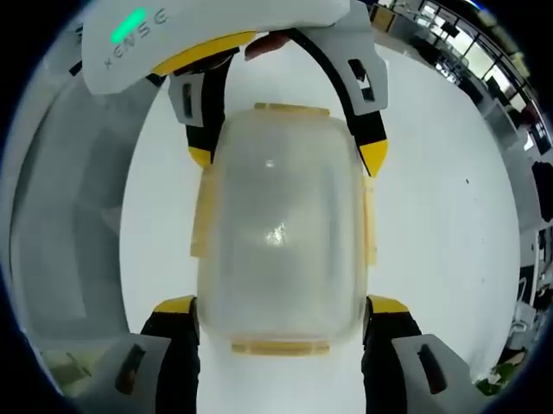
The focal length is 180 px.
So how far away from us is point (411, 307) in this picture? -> 16.0 cm from the camera.
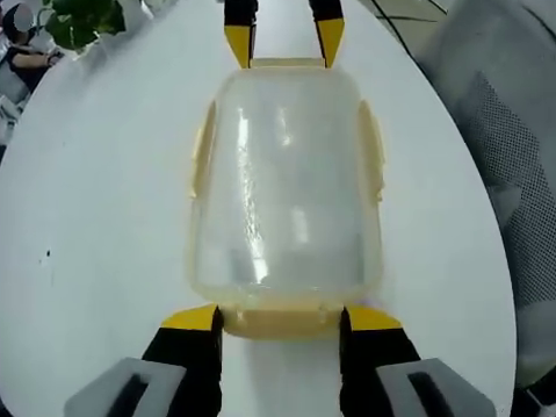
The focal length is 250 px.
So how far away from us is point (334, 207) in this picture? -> 19.4 cm from the camera.
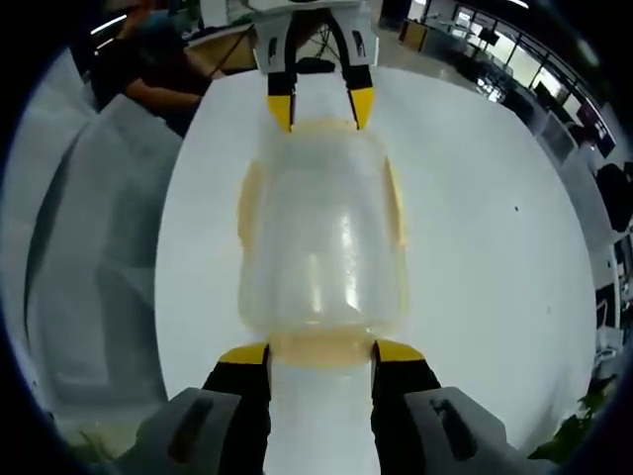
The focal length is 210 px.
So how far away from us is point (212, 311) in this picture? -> 18.9 cm from the camera.
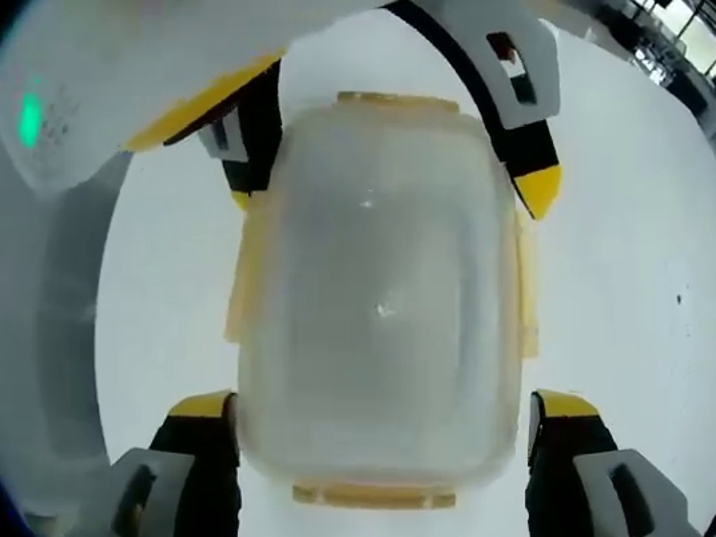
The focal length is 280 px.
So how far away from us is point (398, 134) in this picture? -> 13.3 cm from the camera.
